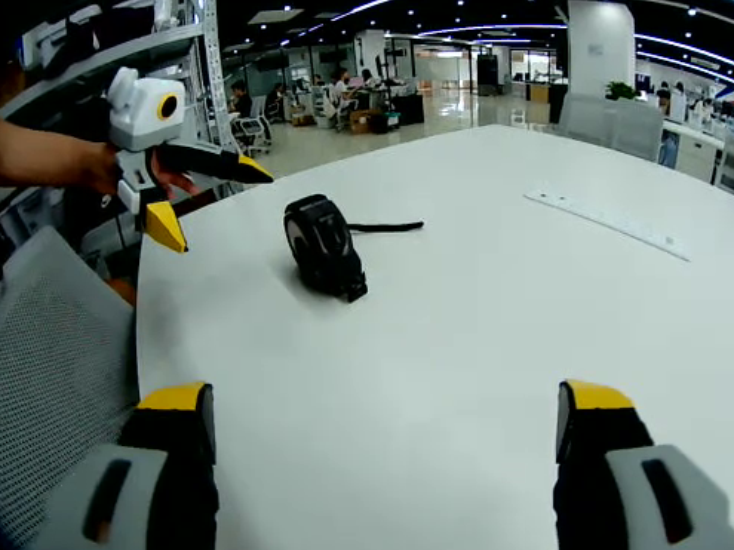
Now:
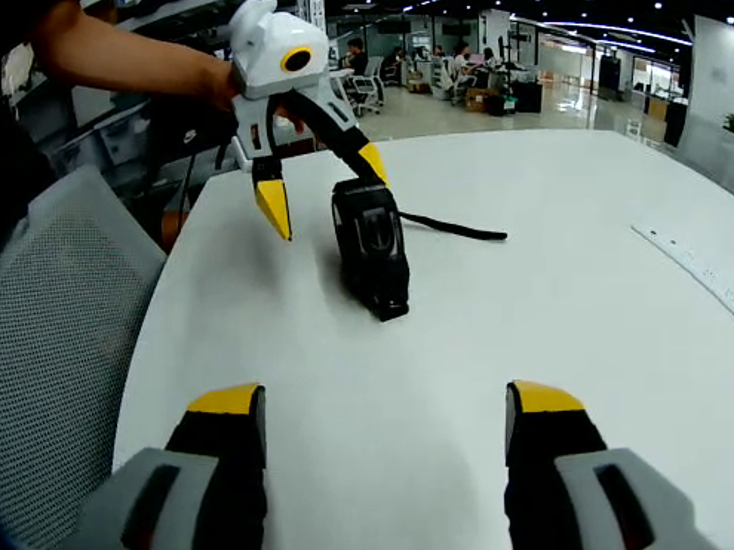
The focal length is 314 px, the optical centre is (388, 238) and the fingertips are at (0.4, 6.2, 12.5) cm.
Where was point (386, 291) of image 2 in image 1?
[346, 278]
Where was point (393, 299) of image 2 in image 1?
[354, 283]
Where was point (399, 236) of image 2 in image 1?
[348, 235]
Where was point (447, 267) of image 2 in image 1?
[381, 257]
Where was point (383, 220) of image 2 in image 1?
[336, 222]
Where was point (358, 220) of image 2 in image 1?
[316, 226]
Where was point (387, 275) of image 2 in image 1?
[343, 266]
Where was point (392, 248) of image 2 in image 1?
[345, 244]
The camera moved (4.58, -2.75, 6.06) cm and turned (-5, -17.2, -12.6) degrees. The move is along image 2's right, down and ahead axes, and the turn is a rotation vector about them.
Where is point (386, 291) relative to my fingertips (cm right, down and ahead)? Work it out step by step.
Same point in image 1: (346, 278)
Lens distortion: small
Corrected for the turn = (346, 278) rotated by (5, 17.2, 12.6) degrees = (436, 251)
Shift in x = 436 - 386 = 50 px
Pixels from centre = 436 - 388 = 48 px
Depth = (focal length * move right - pixels from centre * move ahead) / shift = (314 * 4.58 - 48 * 6.06) / 50 = (1438.12 - 290.88) / 50 = 1147.24 / 50 = 22.9 cm
Right of the camera = (x - centre x) * depth / focal length = (386 - 388) * 22.9 / 314 = -0.1 cm
Down from the camera = (y - centre y) * depth / focal length = (291 - 238) * 22.9 / 314 = 3.9 cm
From the fingertips = (right, down, depth) - fingertips = (-0.1, 3.9, 22.9) - (0.4, 6.2, 12.5) = (-0.5, -2.3, 10.4) cm
Between the fingers? no
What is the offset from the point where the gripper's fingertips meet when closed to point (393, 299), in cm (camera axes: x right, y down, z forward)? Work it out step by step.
Same point in image 1: (354, 283)
Lens distortion: small
Corrected for the turn = (354, 283) rotated by (5, 17.2, 12.6) degrees = (442, 258)
Shift in x = 442 - 393 = 49 px
Pixels from centre = 442 - 388 = 54 px
Depth = (focal length * move right - pixels from centre * move ahead) / shift = (314 * 4.58 - 54 * 6.06) / 49 = (1438.12 - 327.24) / 49 = 1110.88 / 49 = 22.7 cm
Right of the camera = (x - centre x) * depth / focal length = (393 - 388) * 22.7 / 314 = 0.4 cm
Down from the camera = (y - centre y) * depth / focal length = (299 - 238) * 22.7 / 314 = 4.4 cm
From the fingertips = (right, down, depth) - fingertips = (0.4, 4.4, 22.7) - (0.4, 6.2, 12.5) = (0.0, -1.8, 10.2) cm
Between the fingers? no
